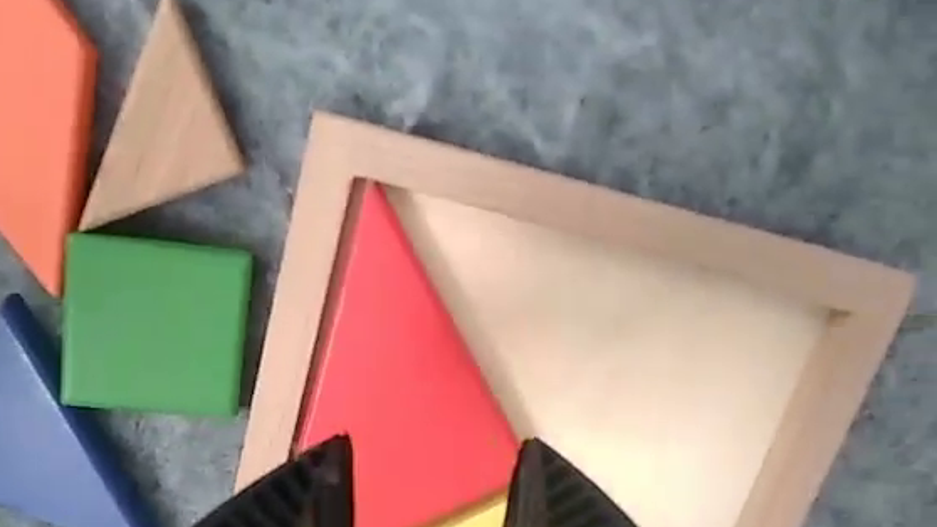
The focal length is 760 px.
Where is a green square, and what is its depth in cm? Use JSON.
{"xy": [151, 321], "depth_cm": 15.7}
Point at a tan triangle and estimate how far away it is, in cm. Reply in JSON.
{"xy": [162, 130], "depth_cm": 14.7}
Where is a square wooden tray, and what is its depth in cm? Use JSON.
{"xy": [601, 215], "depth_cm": 15.1}
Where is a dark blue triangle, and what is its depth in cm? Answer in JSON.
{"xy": [32, 443], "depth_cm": 16.7}
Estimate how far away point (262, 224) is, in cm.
16.1
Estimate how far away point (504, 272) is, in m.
0.161
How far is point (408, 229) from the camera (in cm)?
15.8
